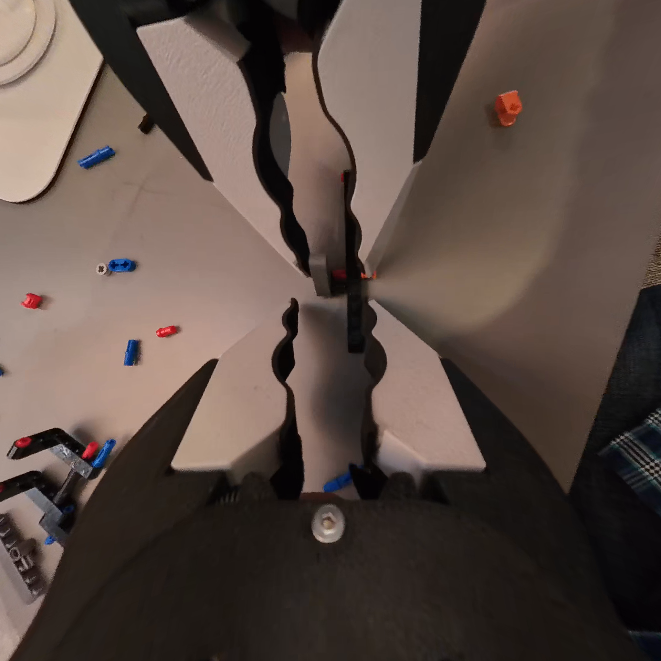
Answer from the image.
distance from the spot at pixel (17,253) to the table near (501,214) is roughly 12.1 inches
A straight line from the spot at pixel (262,230) to the orange connector near (507,107) would be 5.6 inches long.
The orange connector near (507,107) has a depth from the camera of 5.7 inches.
